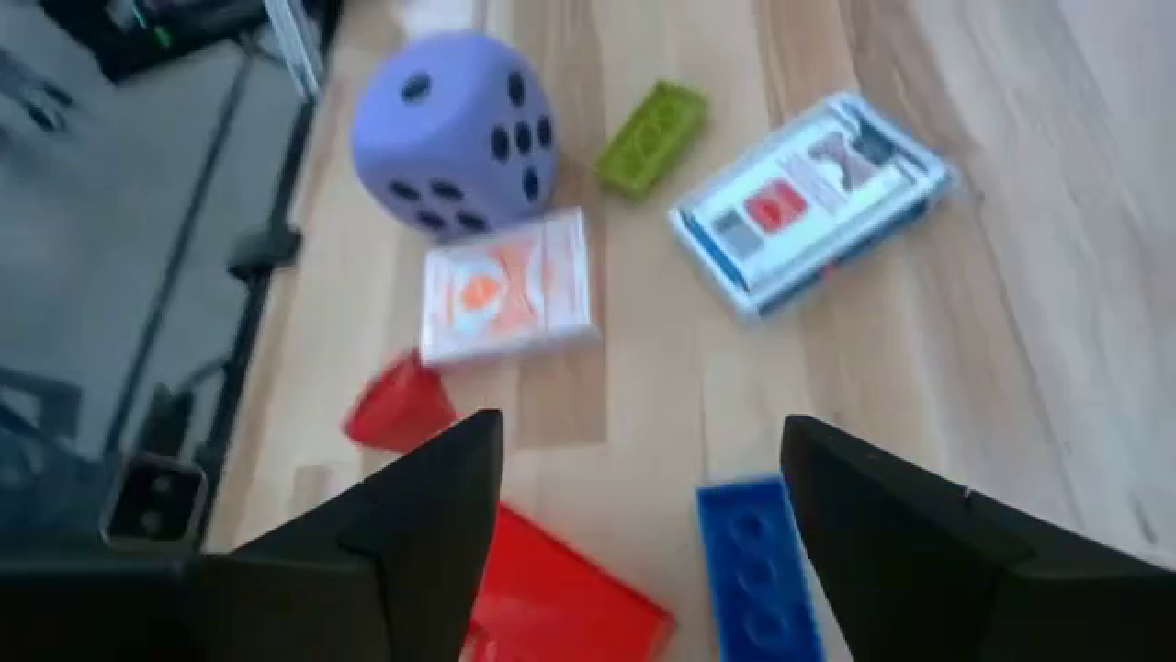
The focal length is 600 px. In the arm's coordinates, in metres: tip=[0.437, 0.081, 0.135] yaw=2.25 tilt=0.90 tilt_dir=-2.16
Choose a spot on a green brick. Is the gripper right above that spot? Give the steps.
Green brick: pixel (664, 125)
Where the gripper would land: (743, 537)
Error right in the image ≈ -0.016 m
Error up in the image ≈ 0.208 m
Image right, in the arm's axes = (cos(yaw), sin(yaw)) = (cos(2.25), sin(2.25)) = (-0.628, 0.778)
Image up, in the arm's axes = (-sin(yaw), cos(yaw)) = (-0.778, -0.628)
Move = error right × image right + error up × image up = -0.016 × (-0.628, 0.778) + 0.208 × (-0.778, -0.628) = (-0.152, -0.143) m
Goal = tip + move = (0.437, 0.081) + (-0.152, -0.143) = (0.285, -0.062) m
Length of the move = √((-0.152)² + (-0.143)²) = 0.209 m
Lined up (within 0.02 m)? 0.209 ≥ 0.02, so no
